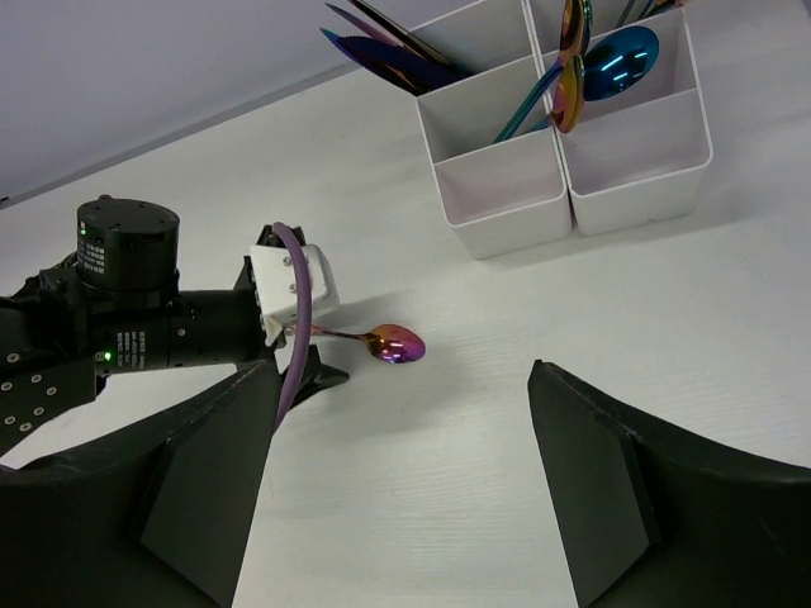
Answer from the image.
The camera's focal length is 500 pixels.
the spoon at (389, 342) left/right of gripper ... left
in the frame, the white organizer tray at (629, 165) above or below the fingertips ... above
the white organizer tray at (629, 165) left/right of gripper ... right
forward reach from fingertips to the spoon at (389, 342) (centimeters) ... 18
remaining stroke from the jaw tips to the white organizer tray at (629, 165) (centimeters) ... 27
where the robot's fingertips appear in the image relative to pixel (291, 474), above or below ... above
